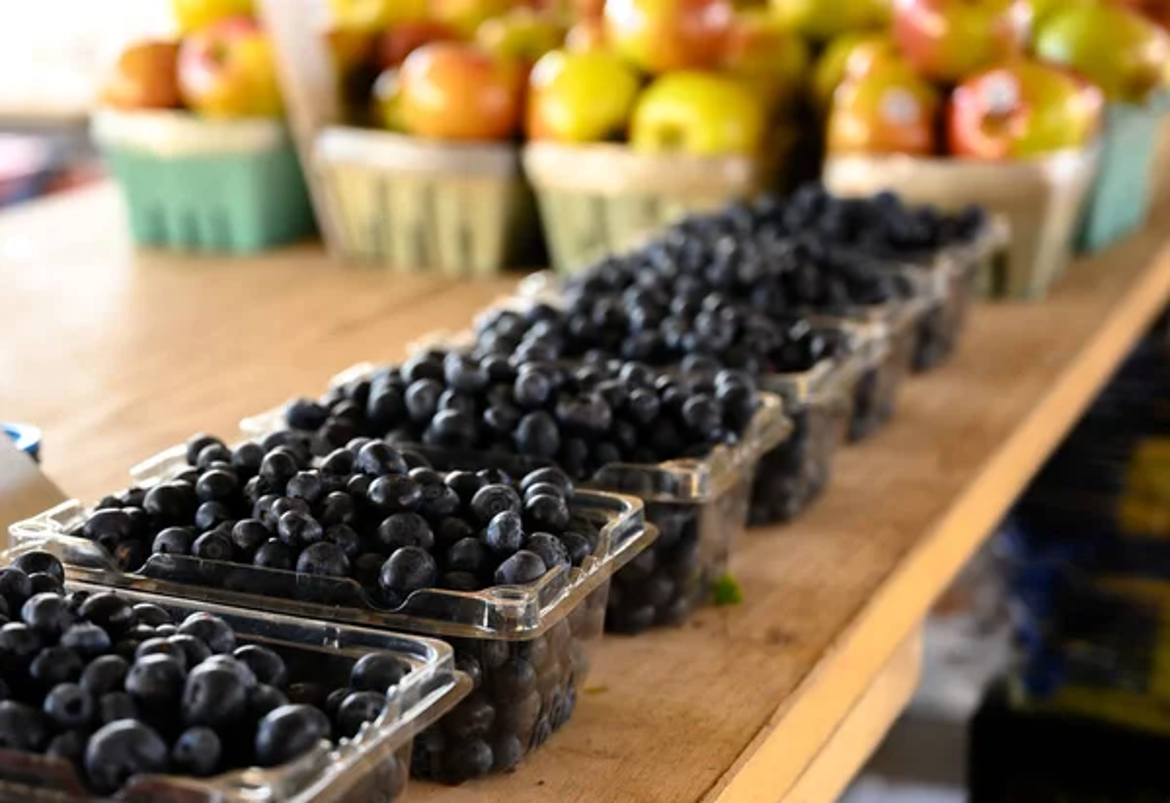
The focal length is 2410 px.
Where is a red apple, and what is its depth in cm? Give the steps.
Position in the image: (1022, 112)
Edge pixels: (948, 121), (1102, 104)
Size in the image = √((1102 − 948)² + (121 − 104)²) = 155 px
Real size ≈ 8.2 cm
Distance from the camera = focal length × real size ÷ size in the image = 2410 × 8.2 ÷ 155 = 127.5 cm
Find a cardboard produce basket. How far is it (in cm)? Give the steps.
Position in the image: (999, 190)
Edge pixels: (827, 160), (1077, 229)
Size in the image = √((1077 − 827)² + (229 − 160)²) = 259 px
Real size ≈ 13.8 cm
Distance from the camera = focal length × real size ÷ size in the image = 2410 × 13.8 ÷ 259 = 128.4 cm
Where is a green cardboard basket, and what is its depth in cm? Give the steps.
Position in the image: (205, 180)
Edge pixels: (94, 139), (311, 213)
Size in the image = √((311 − 94)² + (213 − 139)²) = 229 px
Real size ≈ 13.1 cm
Distance from the camera = focal length × real size ÷ size in the image = 2410 × 13.1 ÷ 229 = 137.9 cm
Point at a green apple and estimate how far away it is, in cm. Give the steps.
Position in the image: (699, 115)
Edge pixels: (634, 114), (767, 117)
Size in the image = √((767 − 634)² + (117 − 114)²) = 133 px
Real size ≈ 7.1 cm
Distance from the camera = focal length × real size ÷ size in the image = 2410 × 7.1 ÷ 133 = 128.7 cm
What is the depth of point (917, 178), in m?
1.282
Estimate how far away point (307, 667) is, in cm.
78.5
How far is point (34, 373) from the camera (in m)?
1.154
